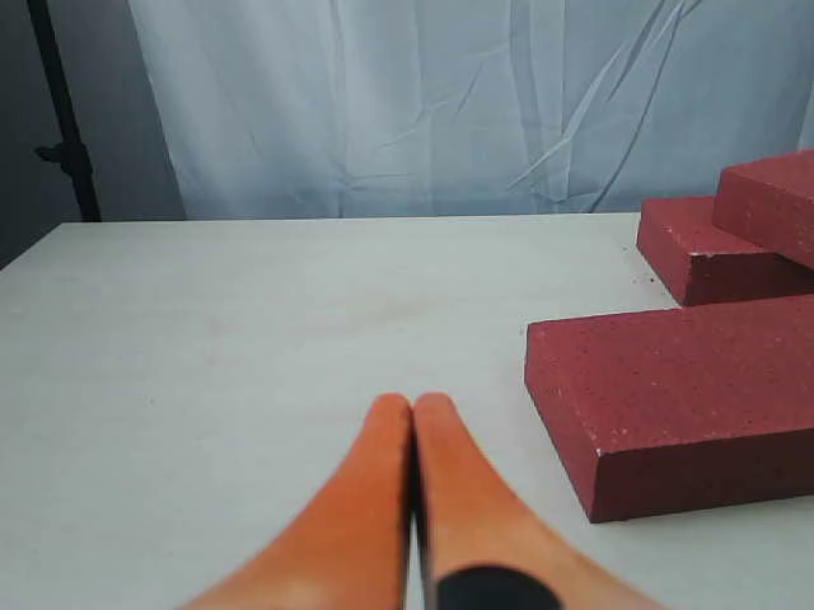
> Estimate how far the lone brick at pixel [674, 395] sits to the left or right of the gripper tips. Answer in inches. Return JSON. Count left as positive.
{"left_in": -5.6}
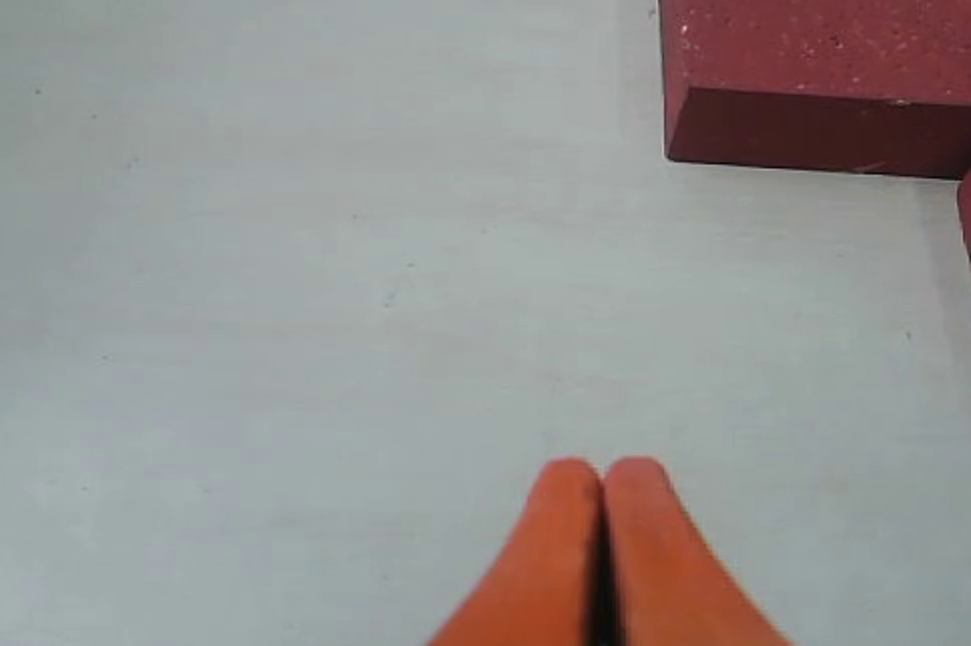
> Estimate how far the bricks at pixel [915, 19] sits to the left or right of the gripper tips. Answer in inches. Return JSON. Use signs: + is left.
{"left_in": -5.4}
